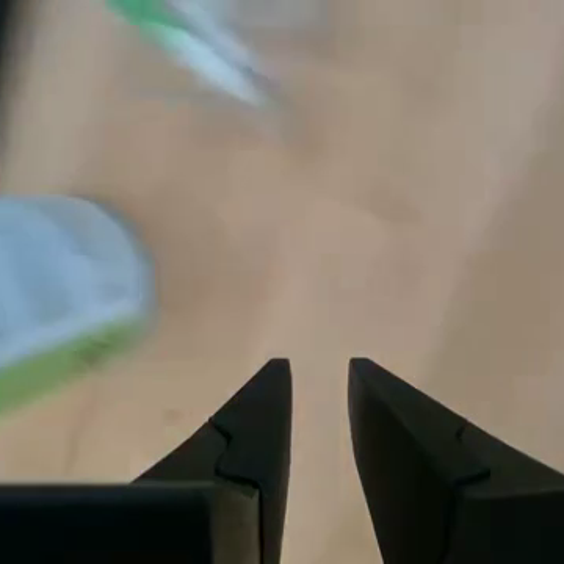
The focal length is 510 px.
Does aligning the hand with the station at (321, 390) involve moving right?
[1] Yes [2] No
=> 1
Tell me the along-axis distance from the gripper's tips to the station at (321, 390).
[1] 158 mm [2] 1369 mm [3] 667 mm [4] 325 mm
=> 1
